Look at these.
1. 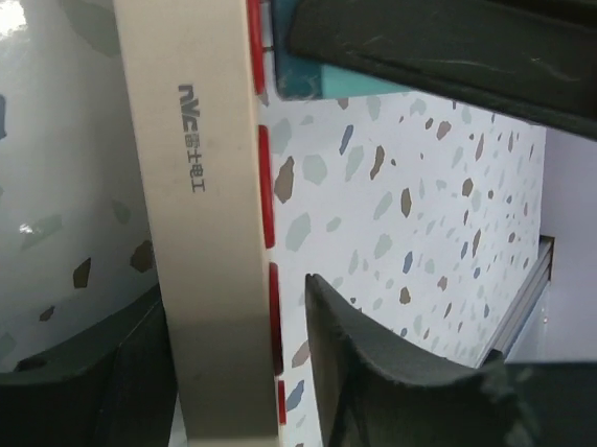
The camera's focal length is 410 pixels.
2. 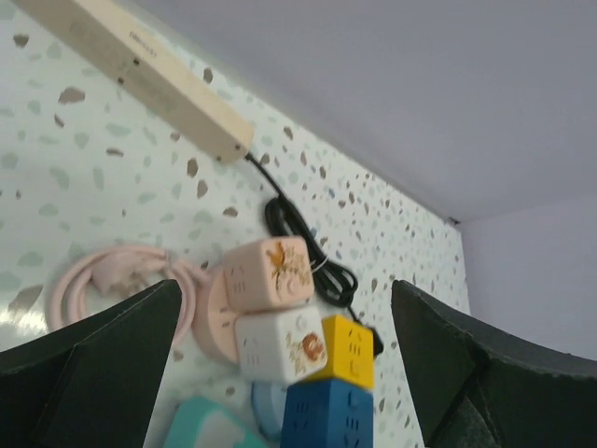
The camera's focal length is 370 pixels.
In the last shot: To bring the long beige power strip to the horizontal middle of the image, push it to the right.
